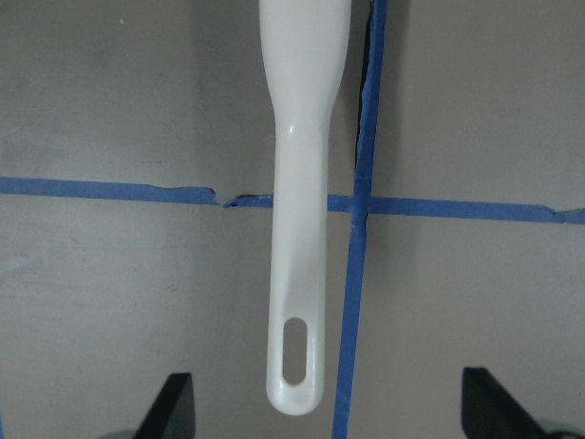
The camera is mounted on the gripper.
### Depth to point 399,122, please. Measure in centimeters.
Depth: 23.9cm.

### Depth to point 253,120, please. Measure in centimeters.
Depth: 24.3cm.

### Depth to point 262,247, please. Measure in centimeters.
Depth: 26.2cm.

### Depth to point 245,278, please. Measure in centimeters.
Depth: 26.7cm.

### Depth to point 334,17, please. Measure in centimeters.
Depth: 17.7cm.

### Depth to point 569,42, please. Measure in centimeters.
Depth: 22.6cm.

